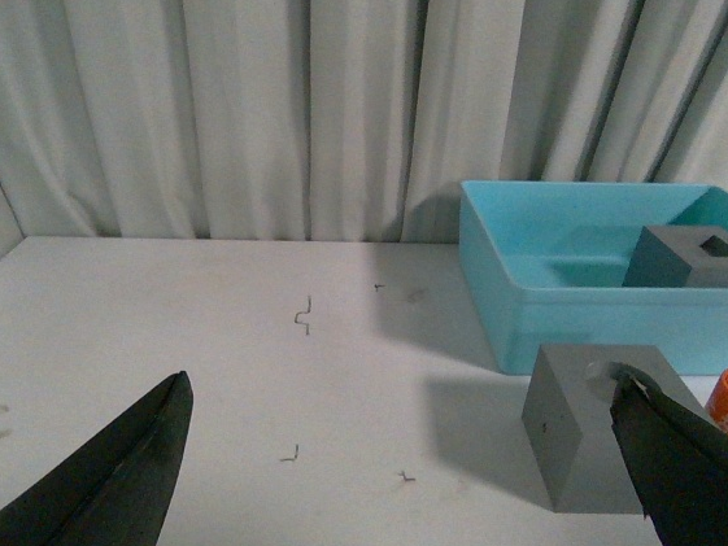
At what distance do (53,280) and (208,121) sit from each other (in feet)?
0.854

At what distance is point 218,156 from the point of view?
60.9 cm

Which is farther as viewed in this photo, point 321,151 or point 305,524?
point 321,151

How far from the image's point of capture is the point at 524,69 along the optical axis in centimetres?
58.3

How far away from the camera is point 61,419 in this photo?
0.422 metres

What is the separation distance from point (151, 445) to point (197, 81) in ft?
1.813

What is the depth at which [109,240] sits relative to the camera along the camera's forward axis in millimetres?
674

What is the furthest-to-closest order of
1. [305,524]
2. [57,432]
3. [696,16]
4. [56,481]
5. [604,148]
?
[604,148] > [696,16] > [57,432] > [305,524] > [56,481]

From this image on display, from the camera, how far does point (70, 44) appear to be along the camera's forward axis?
545 mm

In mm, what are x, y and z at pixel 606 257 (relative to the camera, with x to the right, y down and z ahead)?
(312, -20, 677)

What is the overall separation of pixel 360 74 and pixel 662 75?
0.333 meters

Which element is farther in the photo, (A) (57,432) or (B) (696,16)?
(B) (696,16)

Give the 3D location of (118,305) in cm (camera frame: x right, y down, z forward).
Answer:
(-26.9, 3.5, 55.6)

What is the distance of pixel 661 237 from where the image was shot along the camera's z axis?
21.46 inches

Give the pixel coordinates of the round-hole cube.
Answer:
(579, 432)

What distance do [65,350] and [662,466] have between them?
532 millimetres

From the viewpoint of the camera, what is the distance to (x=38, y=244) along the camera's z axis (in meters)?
0.662

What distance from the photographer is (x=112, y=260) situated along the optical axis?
2.077ft
